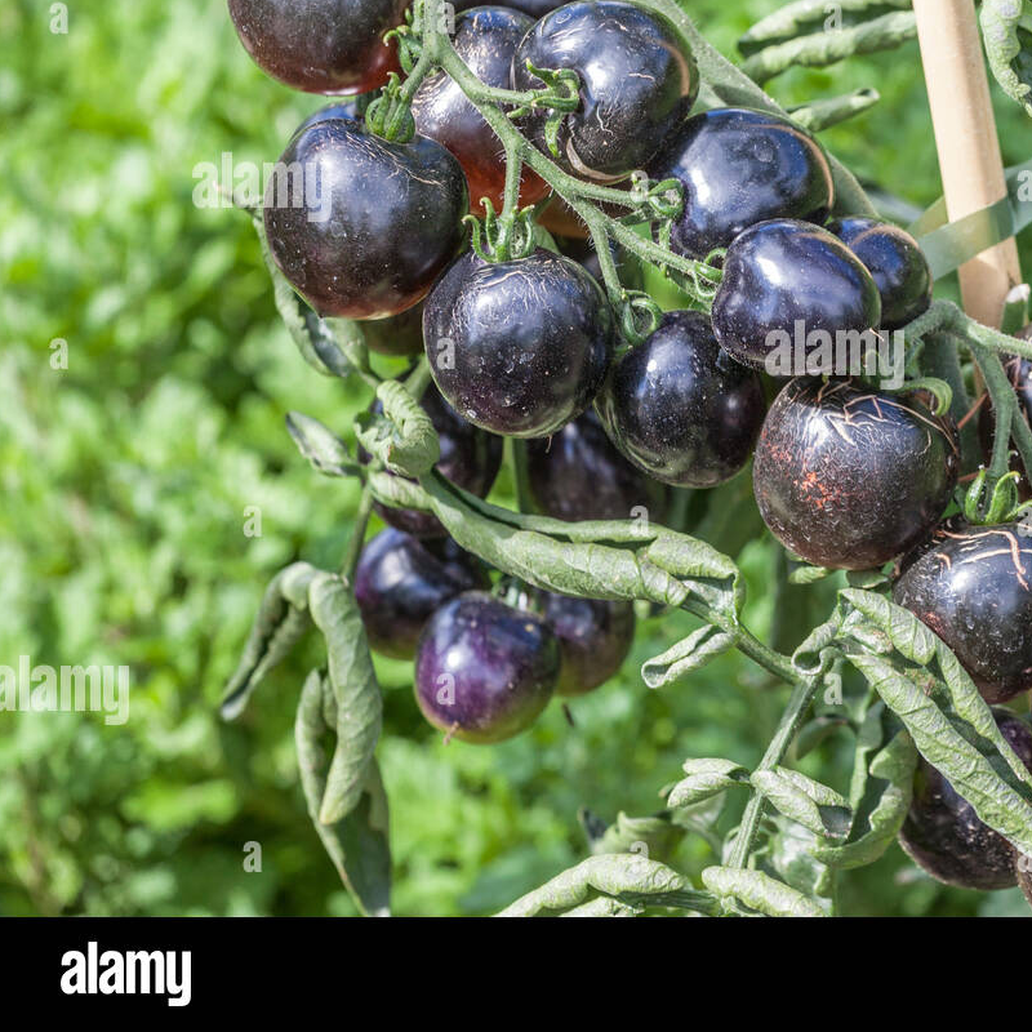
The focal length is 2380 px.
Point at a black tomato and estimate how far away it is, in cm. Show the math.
Location: (465, 118)
Edges: (475, 9), (477, 212)
Size in pixels = √((477 - 475)² + (212 - 9)²) = 203 px
Actual size ≈ 4.5 cm
Depth = focal length · actual size / size in pixels = 2380 · 4.5 / 203 = 52.8 cm
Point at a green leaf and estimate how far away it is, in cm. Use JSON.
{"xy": [968, 741], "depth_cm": 48.3}
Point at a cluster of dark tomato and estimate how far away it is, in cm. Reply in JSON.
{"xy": [733, 418], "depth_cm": 51.5}
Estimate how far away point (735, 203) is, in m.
0.500
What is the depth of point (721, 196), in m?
0.500
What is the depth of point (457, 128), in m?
0.523
